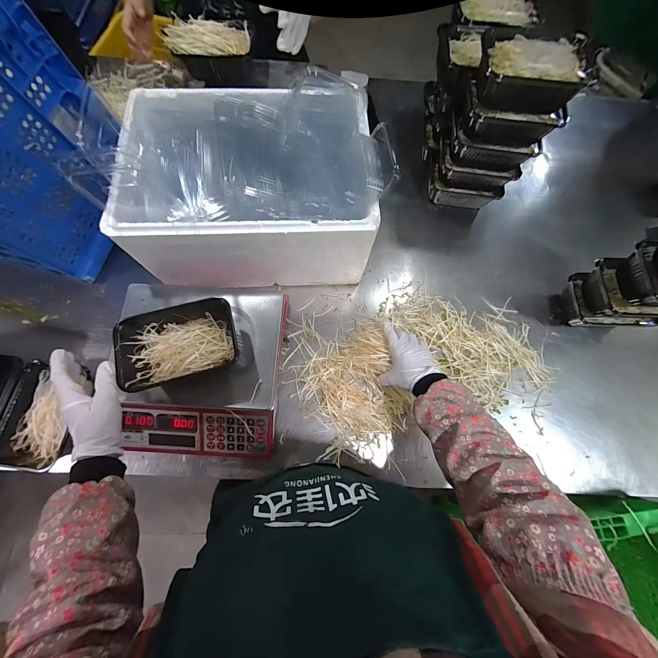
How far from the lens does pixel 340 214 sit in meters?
0.480

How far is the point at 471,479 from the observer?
380 millimetres

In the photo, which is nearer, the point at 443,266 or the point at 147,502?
the point at 443,266

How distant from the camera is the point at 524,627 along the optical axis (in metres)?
0.201

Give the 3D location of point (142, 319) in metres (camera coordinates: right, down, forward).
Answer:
(-0.310, -0.015, 0.479)

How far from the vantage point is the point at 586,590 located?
239mm

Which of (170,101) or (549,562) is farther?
(170,101)

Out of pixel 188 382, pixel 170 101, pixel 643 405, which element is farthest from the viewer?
pixel 643 405

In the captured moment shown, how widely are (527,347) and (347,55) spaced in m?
2.250

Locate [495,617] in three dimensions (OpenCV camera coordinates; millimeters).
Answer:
(126, 219, 218)

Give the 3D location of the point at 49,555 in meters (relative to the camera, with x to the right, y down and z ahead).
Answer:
(-0.284, 0.230, 0.293)

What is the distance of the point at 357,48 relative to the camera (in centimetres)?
185.1

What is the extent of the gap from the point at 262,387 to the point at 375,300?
12.74 inches

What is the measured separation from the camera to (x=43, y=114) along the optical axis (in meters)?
0.483

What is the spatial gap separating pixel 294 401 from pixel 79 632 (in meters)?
0.389

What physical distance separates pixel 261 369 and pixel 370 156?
1.336 ft

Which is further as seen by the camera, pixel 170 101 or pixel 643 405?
pixel 643 405

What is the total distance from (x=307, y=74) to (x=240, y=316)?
414 millimetres

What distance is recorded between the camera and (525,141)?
568 millimetres

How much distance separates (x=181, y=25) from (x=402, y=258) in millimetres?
722

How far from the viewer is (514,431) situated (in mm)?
599

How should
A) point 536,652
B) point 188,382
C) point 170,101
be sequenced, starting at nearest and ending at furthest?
1. point 536,652
2. point 188,382
3. point 170,101

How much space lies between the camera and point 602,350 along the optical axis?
66.6cm
